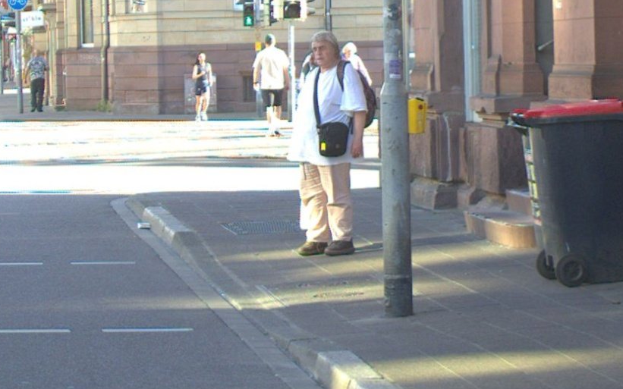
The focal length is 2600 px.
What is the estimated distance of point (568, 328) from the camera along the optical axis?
13.9 m

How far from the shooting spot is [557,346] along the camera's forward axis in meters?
13.0

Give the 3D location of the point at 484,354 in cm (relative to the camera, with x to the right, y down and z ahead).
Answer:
(84, 78, 1280)

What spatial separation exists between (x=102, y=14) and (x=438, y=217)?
50446 millimetres

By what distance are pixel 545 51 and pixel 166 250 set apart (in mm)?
3378

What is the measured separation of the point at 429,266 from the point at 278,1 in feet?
149

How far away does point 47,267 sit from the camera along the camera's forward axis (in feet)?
61.9

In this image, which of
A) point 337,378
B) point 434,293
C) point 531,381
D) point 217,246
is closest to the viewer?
point 531,381

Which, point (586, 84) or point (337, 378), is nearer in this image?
point (337, 378)

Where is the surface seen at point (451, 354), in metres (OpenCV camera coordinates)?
(0.68, 0.78, 12.84)

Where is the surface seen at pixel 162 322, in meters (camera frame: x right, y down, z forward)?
(-0.87, 0.75, 15.23)

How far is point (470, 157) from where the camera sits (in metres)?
22.2

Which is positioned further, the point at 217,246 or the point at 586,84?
the point at 217,246

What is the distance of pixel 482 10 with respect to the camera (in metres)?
22.1

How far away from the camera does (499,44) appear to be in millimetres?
22132

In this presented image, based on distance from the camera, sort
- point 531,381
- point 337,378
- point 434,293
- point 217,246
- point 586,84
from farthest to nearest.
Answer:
point 217,246 > point 586,84 > point 434,293 > point 337,378 > point 531,381

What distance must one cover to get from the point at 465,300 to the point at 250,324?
143 cm

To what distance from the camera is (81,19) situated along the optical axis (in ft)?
261

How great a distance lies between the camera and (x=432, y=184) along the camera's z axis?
83.1 feet

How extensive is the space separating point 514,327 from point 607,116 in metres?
1.91

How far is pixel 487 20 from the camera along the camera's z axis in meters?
22.1

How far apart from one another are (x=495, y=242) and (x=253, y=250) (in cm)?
184

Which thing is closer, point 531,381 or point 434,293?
point 531,381
